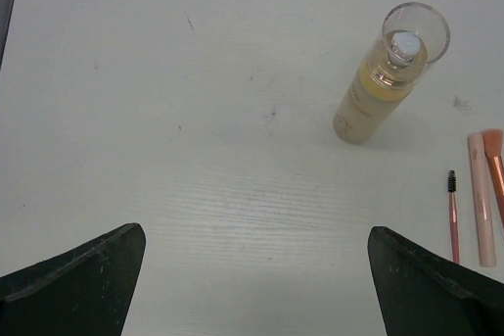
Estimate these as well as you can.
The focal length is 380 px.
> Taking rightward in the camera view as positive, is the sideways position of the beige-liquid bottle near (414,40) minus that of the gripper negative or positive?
positive
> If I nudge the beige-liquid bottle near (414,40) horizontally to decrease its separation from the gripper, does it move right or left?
left
